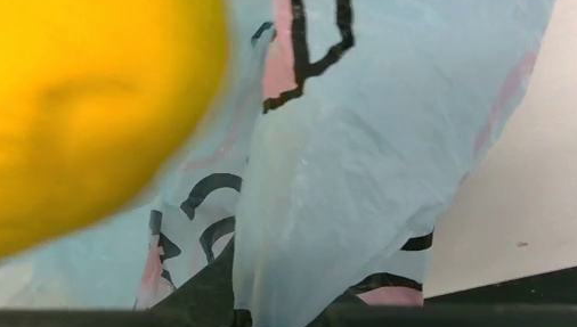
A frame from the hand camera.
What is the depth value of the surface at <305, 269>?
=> I'd estimate 3.3 inches.
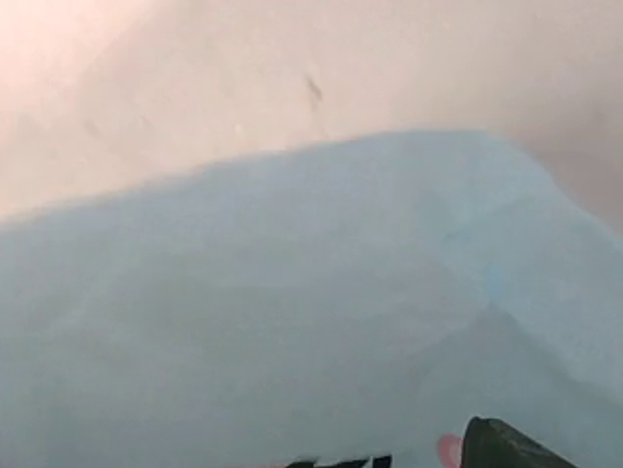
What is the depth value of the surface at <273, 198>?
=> I'd estimate 8.8 inches.
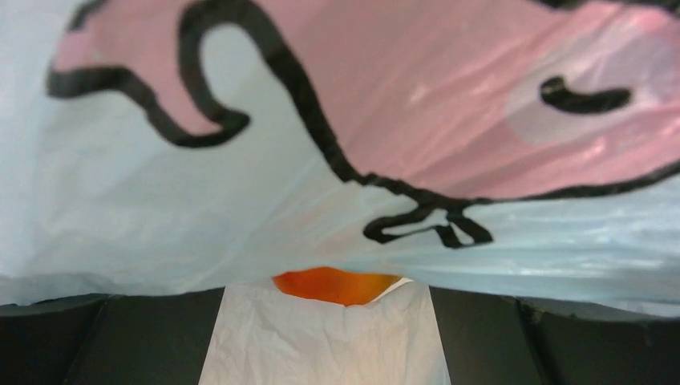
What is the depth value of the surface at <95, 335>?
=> I'd estimate 2.6 inches.
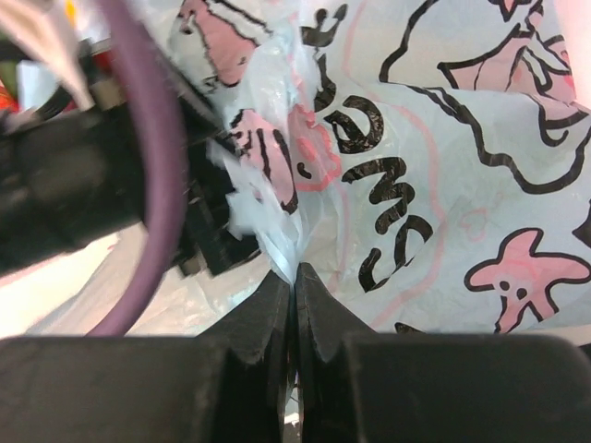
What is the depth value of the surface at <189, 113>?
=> I'd estimate 6.3 inches.
